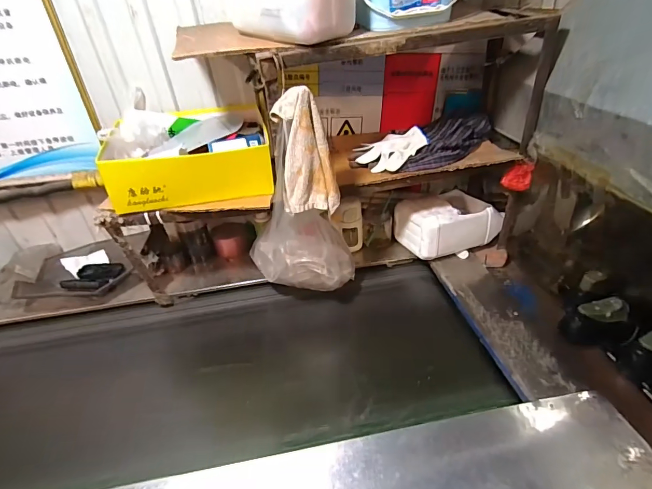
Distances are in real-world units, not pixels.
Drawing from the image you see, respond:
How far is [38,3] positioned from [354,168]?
763 mm

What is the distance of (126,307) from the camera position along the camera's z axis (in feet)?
3.36

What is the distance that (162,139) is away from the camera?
94.2cm

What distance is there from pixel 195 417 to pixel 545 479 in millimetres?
614

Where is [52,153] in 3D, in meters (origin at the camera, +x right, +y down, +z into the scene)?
(-0.693, -0.232, 0.993)

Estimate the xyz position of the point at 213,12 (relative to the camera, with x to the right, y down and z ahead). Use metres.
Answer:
(-0.252, -0.524, 0.867)

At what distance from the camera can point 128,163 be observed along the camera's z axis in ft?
2.50

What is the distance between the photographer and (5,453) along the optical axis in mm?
725

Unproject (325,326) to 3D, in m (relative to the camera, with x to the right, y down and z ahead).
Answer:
(0.000, 0.192, 0.902)

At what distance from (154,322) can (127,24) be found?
2.278ft

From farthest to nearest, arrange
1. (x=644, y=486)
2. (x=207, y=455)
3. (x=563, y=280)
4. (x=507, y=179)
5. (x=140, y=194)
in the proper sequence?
(x=563, y=280) > (x=507, y=179) > (x=140, y=194) > (x=207, y=455) > (x=644, y=486)

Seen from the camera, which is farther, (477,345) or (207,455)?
(477,345)

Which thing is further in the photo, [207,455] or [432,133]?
[432,133]

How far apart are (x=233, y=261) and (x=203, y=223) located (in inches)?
5.36

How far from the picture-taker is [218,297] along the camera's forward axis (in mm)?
1020

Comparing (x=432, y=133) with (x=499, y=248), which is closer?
(x=432, y=133)

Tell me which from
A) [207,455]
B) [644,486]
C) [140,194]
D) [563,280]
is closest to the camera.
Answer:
[644,486]

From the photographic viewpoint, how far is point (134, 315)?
1.00 metres

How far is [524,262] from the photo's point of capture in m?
1.14

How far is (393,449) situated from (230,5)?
948mm

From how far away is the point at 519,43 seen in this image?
926mm

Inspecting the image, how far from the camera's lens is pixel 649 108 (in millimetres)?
611

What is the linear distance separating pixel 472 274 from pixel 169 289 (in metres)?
0.80
